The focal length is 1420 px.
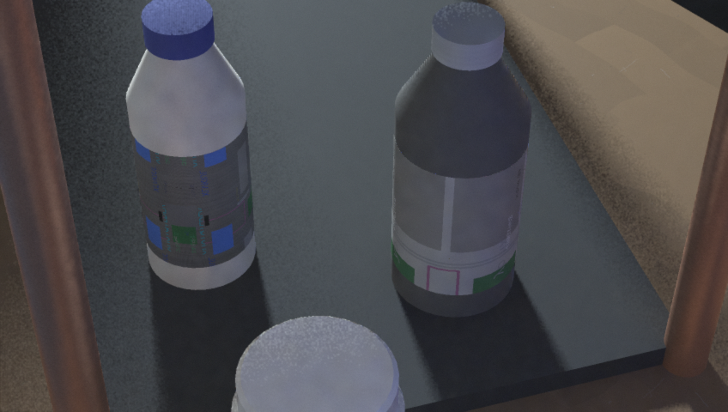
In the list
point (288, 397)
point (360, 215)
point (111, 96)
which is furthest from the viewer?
point (111, 96)

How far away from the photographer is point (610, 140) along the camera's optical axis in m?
0.774

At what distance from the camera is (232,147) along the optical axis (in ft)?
2.054

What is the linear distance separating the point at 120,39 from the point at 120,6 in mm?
33

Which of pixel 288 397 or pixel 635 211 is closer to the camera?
pixel 288 397

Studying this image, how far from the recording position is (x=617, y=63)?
0.824 meters

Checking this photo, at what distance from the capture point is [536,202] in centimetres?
72.0

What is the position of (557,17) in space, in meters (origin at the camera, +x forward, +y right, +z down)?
(0.856, 0.117, -0.114)

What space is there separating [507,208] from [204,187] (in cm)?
13.5

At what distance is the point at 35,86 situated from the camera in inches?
17.38

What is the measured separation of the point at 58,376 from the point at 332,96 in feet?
0.972

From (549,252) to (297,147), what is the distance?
14.9 cm

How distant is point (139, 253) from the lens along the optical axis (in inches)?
27.24

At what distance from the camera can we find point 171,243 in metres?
0.656

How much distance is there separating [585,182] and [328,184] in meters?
0.132

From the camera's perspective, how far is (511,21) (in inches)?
33.59

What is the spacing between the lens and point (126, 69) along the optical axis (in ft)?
2.620

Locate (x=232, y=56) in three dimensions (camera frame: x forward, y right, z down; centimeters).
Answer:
(80.8, -7.5, -8.5)

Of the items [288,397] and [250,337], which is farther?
[250,337]

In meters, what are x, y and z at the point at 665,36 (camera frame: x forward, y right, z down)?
(0.843, 0.180, -0.101)

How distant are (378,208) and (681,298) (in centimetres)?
16.7

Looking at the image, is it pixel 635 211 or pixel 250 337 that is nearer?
pixel 250 337

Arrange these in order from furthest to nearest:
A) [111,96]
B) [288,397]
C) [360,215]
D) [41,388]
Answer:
[111,96] → [360,215] → [41,388] → [288,397]
